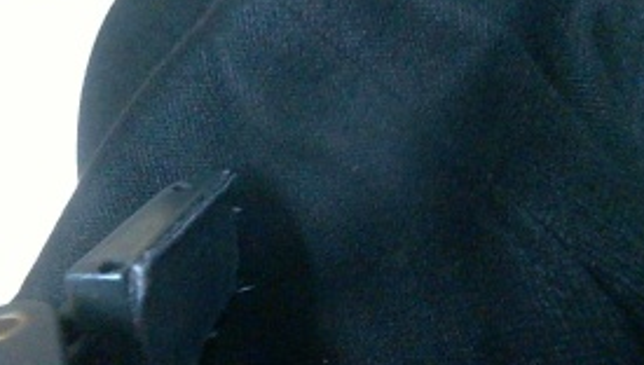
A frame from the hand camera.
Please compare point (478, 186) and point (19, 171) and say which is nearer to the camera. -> point (478, 186)
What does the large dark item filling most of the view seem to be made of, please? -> Woven or knitted fabric
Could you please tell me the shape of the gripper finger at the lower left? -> It is a flat, roughly rectangular block with straight edges.
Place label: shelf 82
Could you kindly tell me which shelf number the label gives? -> The label gives shelf number 82.
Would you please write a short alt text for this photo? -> A close-up of a gripper finger in front of dark, softly creased material against a bright white background.
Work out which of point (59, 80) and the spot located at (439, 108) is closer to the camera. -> the spot located at (439, 108)
